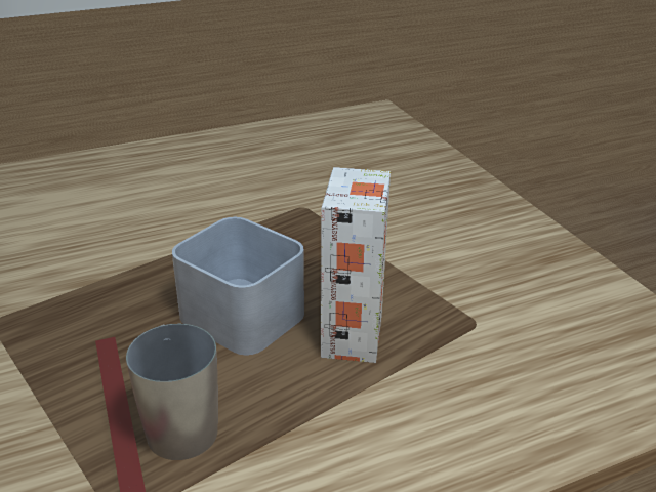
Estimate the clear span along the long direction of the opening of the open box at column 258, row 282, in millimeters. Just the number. 107
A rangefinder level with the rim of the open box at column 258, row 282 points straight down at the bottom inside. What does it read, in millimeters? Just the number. 82
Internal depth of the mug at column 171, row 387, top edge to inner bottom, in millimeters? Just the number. 94
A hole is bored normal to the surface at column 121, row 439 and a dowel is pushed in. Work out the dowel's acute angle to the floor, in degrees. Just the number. 90
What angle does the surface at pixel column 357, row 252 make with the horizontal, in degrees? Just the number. 90
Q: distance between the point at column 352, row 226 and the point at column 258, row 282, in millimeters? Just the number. 116
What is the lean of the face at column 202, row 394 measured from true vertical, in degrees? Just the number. 2
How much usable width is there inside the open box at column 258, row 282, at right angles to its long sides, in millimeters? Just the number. 96
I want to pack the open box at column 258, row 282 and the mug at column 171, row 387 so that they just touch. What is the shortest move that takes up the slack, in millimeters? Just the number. 69
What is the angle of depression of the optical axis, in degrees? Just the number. 33
